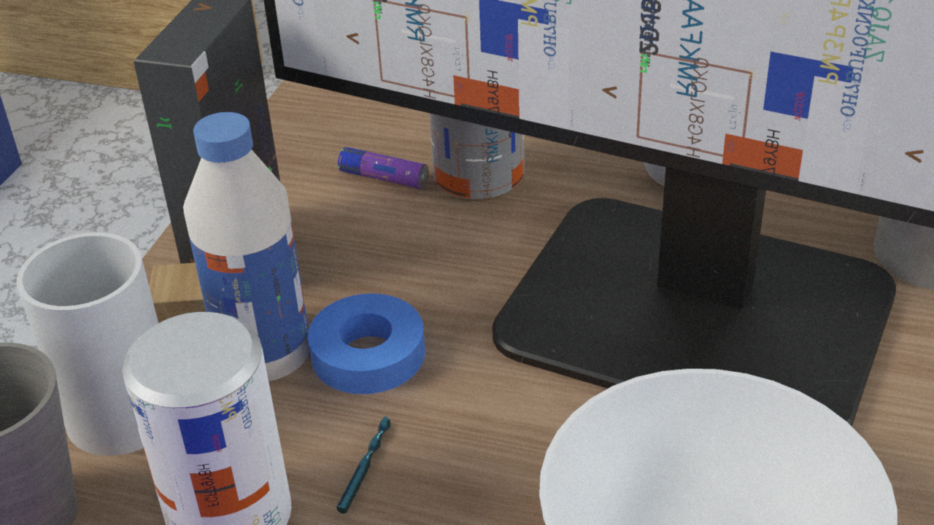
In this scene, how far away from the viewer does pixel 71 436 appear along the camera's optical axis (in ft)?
2.367

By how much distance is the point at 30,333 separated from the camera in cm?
208.4

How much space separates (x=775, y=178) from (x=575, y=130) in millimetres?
119

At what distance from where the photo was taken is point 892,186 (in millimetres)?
672

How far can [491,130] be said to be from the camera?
855 millimetres

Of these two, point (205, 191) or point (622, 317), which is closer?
point (205, 191)

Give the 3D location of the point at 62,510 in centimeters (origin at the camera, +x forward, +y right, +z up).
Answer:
(66.5, -21.3, -13.0)

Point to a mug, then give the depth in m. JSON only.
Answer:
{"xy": [90, 331], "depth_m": 0.660}

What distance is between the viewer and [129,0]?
2.534 metres

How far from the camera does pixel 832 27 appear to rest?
0.634 m

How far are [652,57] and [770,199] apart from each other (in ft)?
0.764

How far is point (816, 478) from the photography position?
0.652m

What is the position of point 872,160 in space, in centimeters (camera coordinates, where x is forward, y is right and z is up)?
(66.8, 21.4, 5.4)

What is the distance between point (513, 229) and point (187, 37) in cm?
25.9

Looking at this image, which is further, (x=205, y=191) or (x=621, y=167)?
(x=621, y=167)

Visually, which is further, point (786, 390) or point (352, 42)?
point (352, 42)

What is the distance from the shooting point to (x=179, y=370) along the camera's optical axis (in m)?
0.592

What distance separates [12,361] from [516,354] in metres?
0.285
